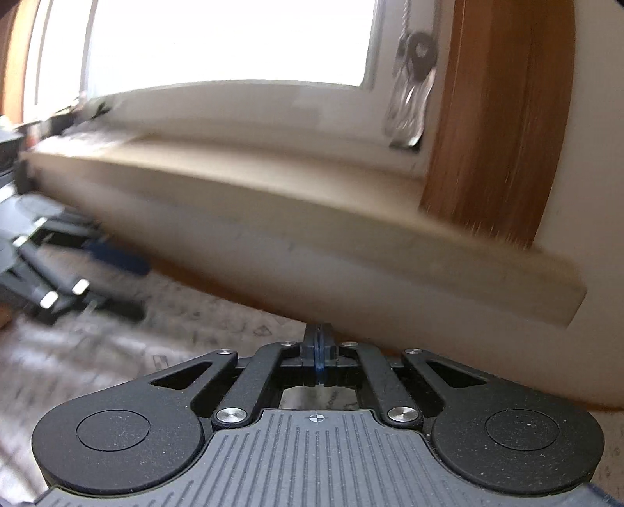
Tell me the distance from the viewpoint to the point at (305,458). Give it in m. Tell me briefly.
Looks like 0.047 meters.
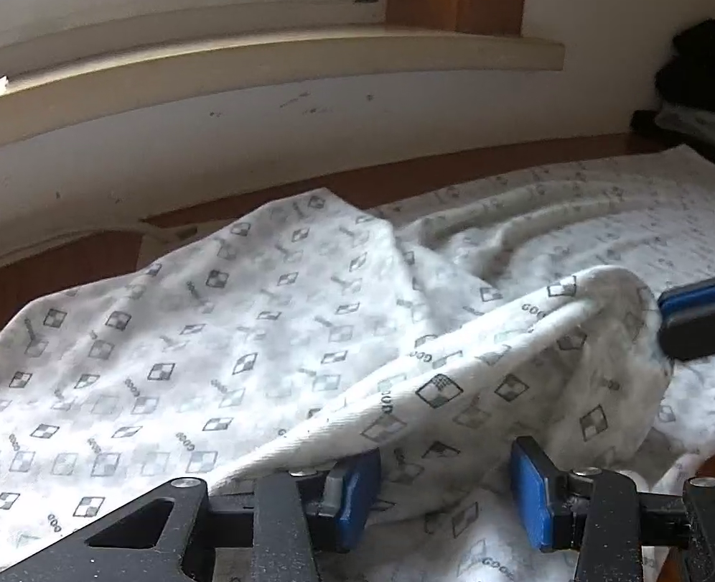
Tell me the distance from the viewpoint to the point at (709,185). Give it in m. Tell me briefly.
Looks like 0.444 meters.
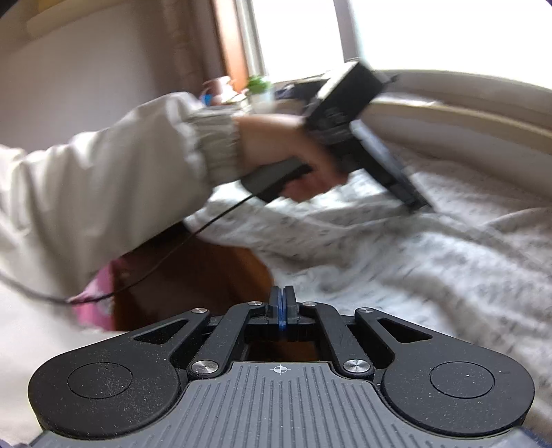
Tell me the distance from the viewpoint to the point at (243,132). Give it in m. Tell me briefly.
Looks like 0.228 meters.
